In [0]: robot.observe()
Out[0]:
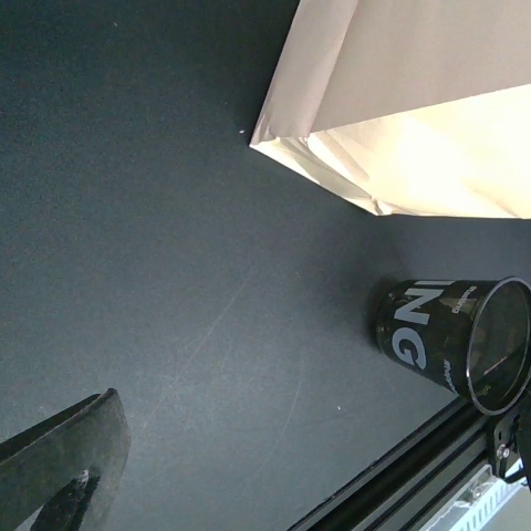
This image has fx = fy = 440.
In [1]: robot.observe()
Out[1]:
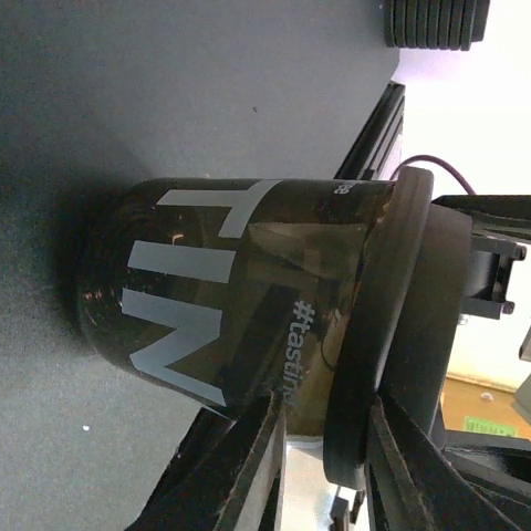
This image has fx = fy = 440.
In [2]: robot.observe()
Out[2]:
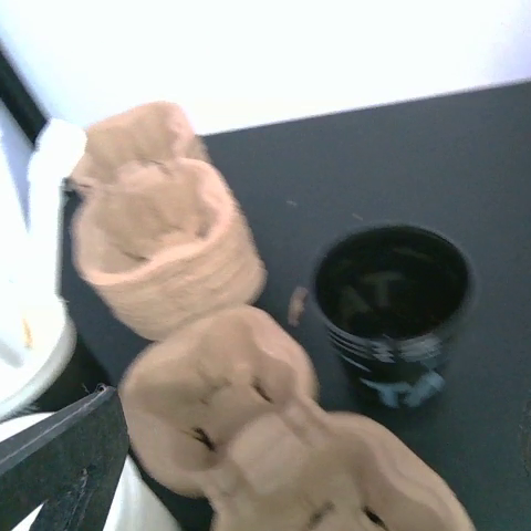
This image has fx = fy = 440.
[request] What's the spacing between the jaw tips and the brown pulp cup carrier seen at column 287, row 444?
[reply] about 140 mm
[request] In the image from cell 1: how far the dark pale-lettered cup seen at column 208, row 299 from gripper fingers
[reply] about 38 mm
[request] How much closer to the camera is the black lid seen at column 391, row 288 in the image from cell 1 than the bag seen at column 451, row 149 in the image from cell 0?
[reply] 87 mm
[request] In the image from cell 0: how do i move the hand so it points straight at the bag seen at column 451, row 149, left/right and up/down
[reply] right: 51 mm, up: 38 mm
